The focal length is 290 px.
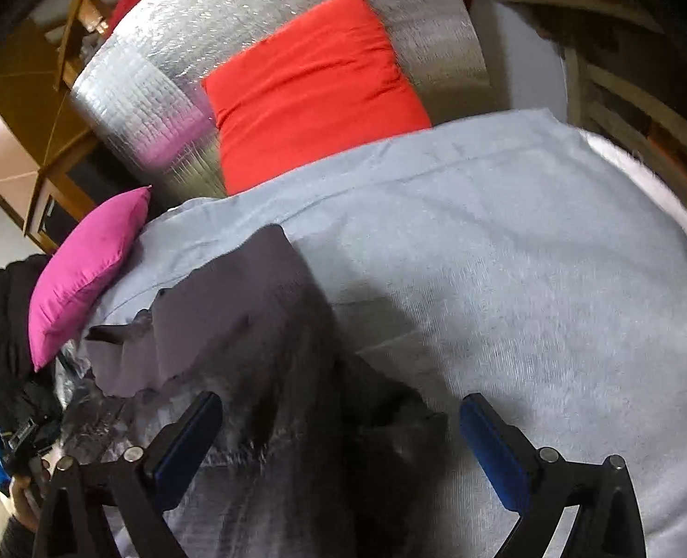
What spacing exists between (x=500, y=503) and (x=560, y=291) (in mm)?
142

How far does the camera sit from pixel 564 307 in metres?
0.153

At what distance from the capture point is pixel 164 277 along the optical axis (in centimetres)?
40.2

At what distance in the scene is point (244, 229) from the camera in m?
0.396

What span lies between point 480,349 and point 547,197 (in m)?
0.166

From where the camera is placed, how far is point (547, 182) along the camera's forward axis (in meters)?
0.221

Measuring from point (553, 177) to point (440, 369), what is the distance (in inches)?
9.00

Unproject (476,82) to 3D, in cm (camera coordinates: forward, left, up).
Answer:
(49.8, -30.4, 46.1)

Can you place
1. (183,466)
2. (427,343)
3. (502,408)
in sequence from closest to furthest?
(183,466) → (502,408) → (427,343)

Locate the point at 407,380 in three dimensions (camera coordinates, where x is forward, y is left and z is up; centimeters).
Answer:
(17.2, -4.1, -6.3)

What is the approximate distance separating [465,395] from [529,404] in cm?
4.1

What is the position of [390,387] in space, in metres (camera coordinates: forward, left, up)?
(0.153, -0.027, -0.061)

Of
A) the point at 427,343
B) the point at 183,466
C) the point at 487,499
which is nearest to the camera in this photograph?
the point at 183,466

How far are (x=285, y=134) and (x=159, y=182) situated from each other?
0.579 meters

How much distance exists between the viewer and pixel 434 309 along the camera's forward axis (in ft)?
0.637

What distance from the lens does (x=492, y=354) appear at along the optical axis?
15.8 cm

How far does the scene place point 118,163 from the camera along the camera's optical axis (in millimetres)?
667

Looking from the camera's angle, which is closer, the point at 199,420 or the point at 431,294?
the point at 199,420

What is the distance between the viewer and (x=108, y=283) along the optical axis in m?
0.411

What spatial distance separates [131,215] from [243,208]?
283mm

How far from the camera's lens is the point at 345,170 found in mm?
365

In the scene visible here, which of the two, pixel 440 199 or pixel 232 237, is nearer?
pixel 440 199

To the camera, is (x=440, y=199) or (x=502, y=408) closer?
(x=502, y=408)
